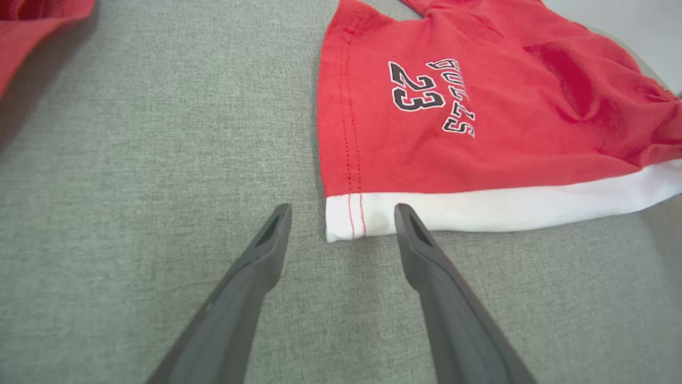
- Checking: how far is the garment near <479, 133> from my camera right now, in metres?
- 0.154 metres
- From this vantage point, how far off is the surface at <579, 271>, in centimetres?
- 14.5 centimetres
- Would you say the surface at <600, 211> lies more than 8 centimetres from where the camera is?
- yes
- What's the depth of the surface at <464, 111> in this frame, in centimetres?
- 14.9 centimetres
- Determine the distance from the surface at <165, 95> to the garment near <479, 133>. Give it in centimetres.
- 16.8 centimetres
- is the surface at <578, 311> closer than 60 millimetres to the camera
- no
